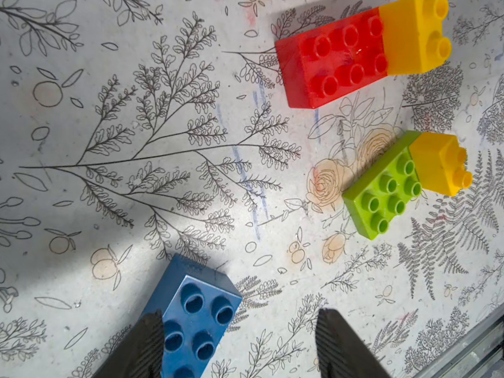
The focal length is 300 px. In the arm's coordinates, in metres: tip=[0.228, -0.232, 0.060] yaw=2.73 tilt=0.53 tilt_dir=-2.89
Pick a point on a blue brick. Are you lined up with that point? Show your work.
Blue brick: pixel (196, 327)
Going straight down, the gripper lands at: (198, 264)
Offset right in the picture ≈ -0.004 m
Offset up in the picture ≈ -0.024 m
Picture right, in the arm's axes = (cos(yaw), sin(yaw)) = (cos(2.73), sin(2.73)) = (-0.916, 0.400)
Picture up, in the arm's axes = (-sin(yaw), cos(yaw)) = (-0.400, -0.916)
Move = offset right × picture right + offset up × picture up = -0.004 × (-0.916, 0.400) + (-0.024) × (-0.400, -0.916) = (0.013, 0.020) m
New position = tip + move = (0.228, -0.232) + (0.013, 0.020) = (0.241, -0.212) m
Length of the move = √(0.013² + 0.020²) = 0.024 m
Lined up (within 0.02 m)? 0.024 ≥ 0.02, so no
